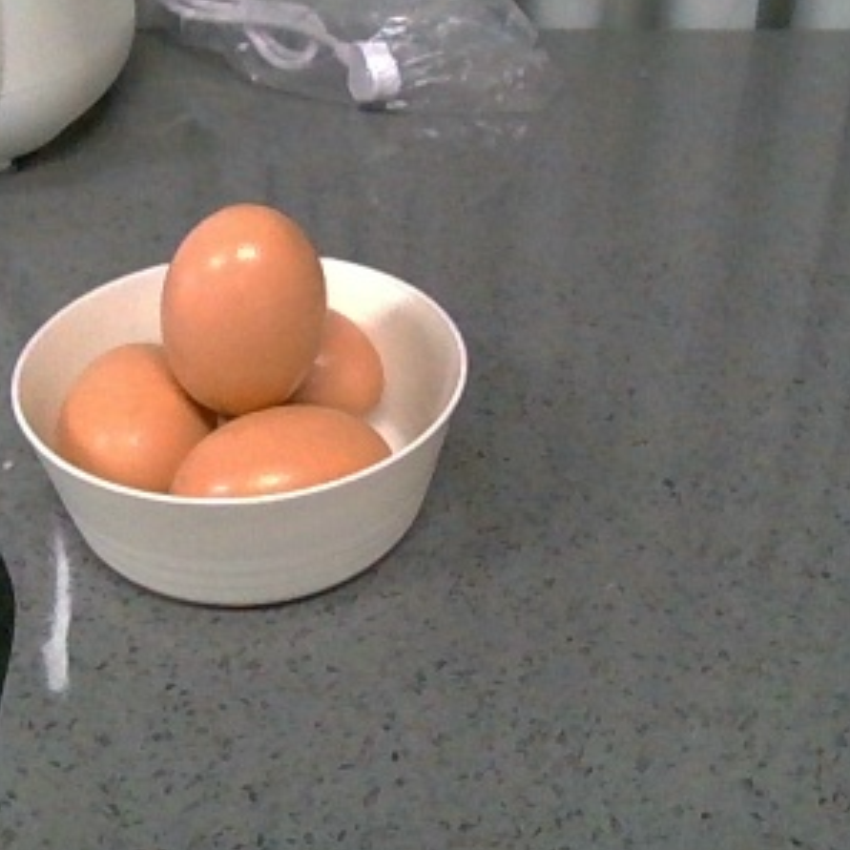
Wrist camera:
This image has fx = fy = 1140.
in the photo, does the egg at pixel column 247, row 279 have to go down or up to get to the bowl at pixel column 264, row 550? down
Which horizontal direction must the bowl at pixel column 264, row 550 itself travel to be centred in the picture? right
Does the egg measure less than 60 mm in width? yes
